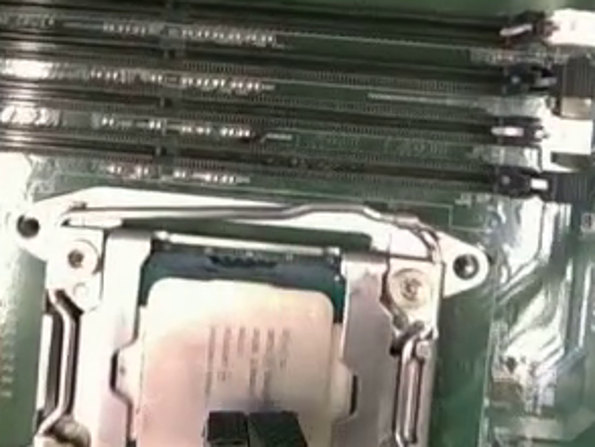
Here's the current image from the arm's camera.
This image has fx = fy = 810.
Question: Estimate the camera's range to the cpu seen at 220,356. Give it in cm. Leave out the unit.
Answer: 17.1

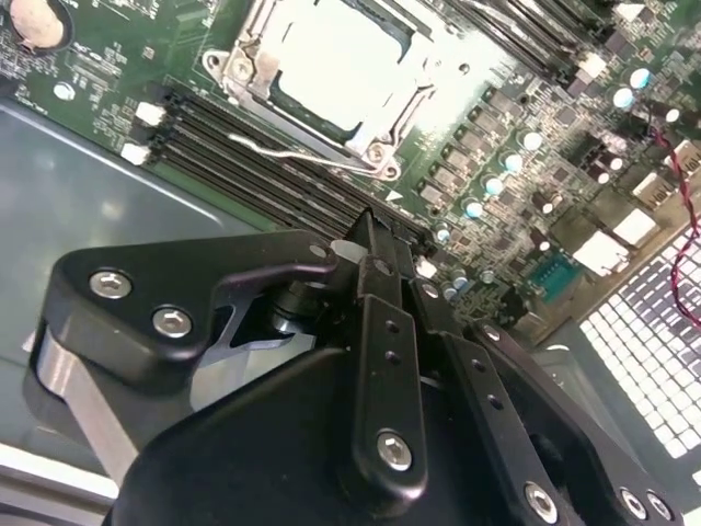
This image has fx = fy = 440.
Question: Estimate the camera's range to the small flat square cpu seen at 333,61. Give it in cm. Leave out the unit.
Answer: 18.2

